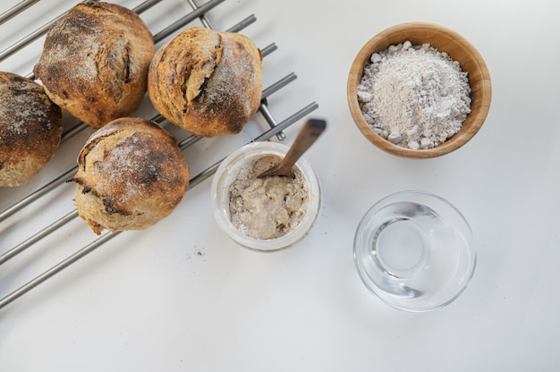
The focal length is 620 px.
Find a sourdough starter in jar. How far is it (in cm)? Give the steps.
Position in the image: (267, 199)
Edge pixels: (239, 168), (292, 229)
Size in pixels = √((292 - 239)² + (229 - 168)²) = 81 px
Actual size ≈ 7.3 cm
Distance = focal length × actual size / size in pixels = 620 × 7.3 / 81 = 55.9 cm
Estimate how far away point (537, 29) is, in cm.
60.2
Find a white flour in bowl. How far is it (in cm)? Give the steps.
Position in the image: (414, 96)
Edge pixels: (362, 77), (467, 114)
Size in pixels = √((467 - 362)² + (114 - 77)²) = 111 px
Actual size ≈ 9.8 cm
Distance = focal length × actual size / size in pixels = 620 × 9.8 / 111 = 54.7 cm
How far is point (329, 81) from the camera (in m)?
0.603
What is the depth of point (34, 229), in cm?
59.6
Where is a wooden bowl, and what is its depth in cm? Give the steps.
Position in the image: (444, 46)
Edge pixels: (352, 63), (490, 99)
Size in pixels = √((490 - 352)² + (99 - 63)²) = 143 px
Actual size ≈ 12.5 cm
Distance = focal length × actual size / size in pixels = 620 × 12.5 / 143 = 54.2 cm
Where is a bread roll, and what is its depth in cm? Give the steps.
Position in the image: (129, 176)
Edge pixels: (86, 221), (169, 134)
Size in pixels = √((169 - 86)² + (221 - 134)²) = 120 px
Actual size ≈ 10.1 cm
Distance = focal length × actual size / size in pixels = 620 × 10.1 / 120 = 52.2 cm
